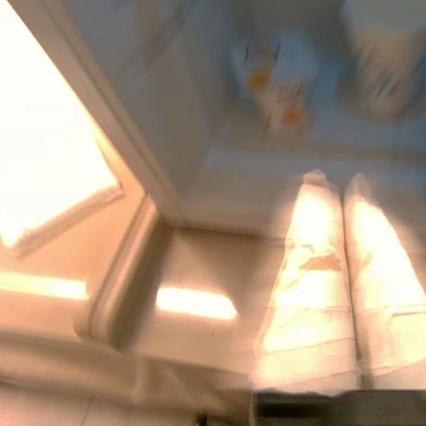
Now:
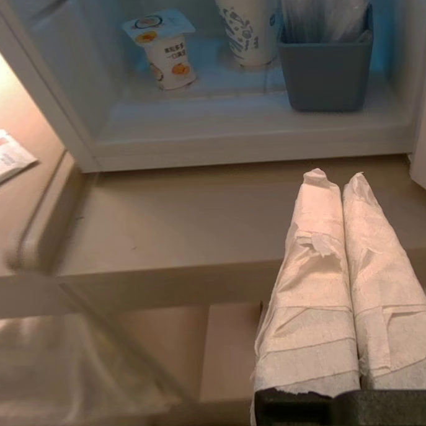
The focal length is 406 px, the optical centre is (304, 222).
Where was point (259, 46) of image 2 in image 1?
[395, 94]
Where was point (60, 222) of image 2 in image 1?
[137, 284]
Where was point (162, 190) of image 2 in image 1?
[252, 258]
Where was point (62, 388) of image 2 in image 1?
[130, 370]
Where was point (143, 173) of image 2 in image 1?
[232, 230]
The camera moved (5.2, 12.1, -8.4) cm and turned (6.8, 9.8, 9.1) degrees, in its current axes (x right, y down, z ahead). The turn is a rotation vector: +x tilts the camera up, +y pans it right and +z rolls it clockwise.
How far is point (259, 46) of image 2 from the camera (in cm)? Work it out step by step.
Same point in image 1: (395, 94)
Lens distortion: small
Corrected for the turn = (395, 94) rotated by (-6.8, -9.8, -9.1) degrees = (306, 140)
Parallax in y = 140 − 46 = 94 px
Pixels from centre = 140 − 222 = -82 px
Depth = (focal length × move down − pixels from centre × move ahead) ÷ parallax = (406 × 12.1 − (-82) × (-8.4)) ÷ 94 = (4912.6 − 688.8) ÷ 94 = 4223.8 ÷ 94 = 44.9 cm
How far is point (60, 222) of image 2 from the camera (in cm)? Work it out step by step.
Same point in image 1: (137, 284)
Lens distortion: small
Corrected for the turn = (137, 284) rotated by (-6.8, -9.8, -9.1) degrees = (60, 378)
Parallax in y = 378 − 222 = 156 px
Pixels from centre = 378 − 222 = 156 px
Depth = (focal length × move down − pixels from centre × move ahead) ÷ parallax = (406 × 12.1 − 156 × (-8.4)) ÷ 156 = (4912.6 − (-1310.4)) ÷ 156 = 6223 ÷ 156 = 39.9 cm
